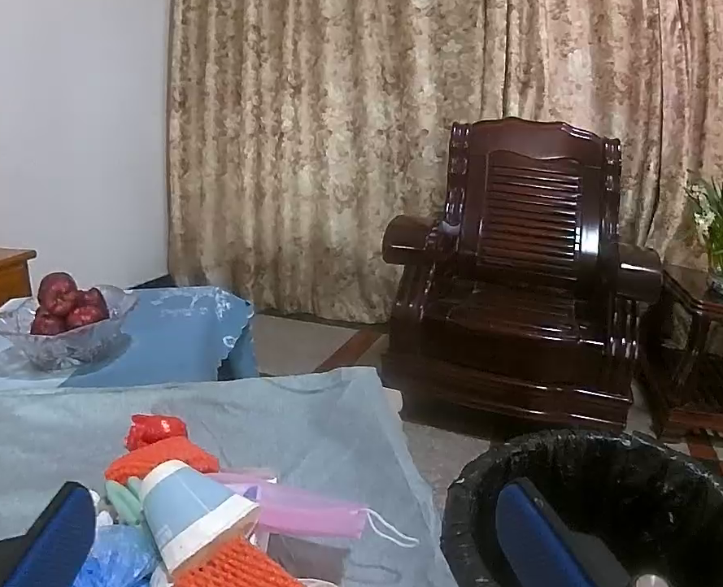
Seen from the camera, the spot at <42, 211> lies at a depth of 6.0 ft.
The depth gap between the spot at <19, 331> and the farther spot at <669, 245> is 3.4 ft.
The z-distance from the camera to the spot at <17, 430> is 1.7 ft.
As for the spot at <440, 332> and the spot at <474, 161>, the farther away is the spot at <474, 161>.
